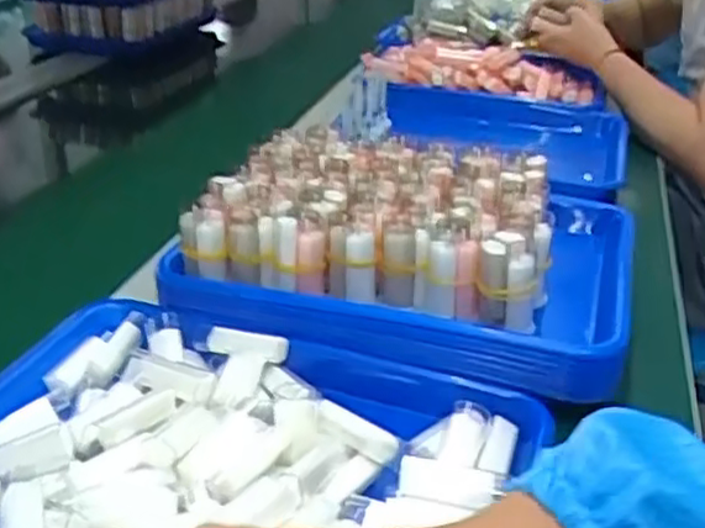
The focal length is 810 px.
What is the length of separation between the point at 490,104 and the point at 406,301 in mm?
532

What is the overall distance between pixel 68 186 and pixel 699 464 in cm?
139.4

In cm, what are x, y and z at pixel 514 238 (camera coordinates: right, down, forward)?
(10.4, -1.6, 52.7)

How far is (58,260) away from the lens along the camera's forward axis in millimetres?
1602

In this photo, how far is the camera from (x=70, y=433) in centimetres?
44.3

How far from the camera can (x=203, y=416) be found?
1.509 feet

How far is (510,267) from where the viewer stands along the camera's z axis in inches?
20.46

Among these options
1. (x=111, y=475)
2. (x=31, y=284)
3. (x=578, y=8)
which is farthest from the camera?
(x=31, y=284)

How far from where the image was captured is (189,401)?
489 millimetres

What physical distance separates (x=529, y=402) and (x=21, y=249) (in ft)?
4.278

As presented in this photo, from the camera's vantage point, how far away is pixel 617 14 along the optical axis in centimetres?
123.4

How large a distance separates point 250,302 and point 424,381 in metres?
0.128

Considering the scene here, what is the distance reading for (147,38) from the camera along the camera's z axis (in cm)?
126.0

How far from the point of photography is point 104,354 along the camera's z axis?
0.542m

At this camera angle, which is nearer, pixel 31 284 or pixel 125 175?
pixel 125 175

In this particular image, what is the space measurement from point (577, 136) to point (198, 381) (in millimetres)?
695

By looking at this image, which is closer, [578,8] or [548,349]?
[548,349]

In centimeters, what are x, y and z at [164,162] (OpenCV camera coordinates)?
(-33.7, -18.3, 145.1)

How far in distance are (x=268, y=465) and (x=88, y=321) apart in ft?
0.623

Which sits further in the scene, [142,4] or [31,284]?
[31,284]

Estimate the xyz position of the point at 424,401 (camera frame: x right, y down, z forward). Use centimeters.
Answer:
(4.6, 8.9, 52.7)

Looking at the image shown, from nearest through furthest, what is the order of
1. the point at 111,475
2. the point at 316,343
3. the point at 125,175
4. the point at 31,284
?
1. the point at 111,475
2. the point at 316,343
3. the point at 125,175
4. the point at 31,284

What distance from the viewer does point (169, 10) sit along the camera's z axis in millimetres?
1265
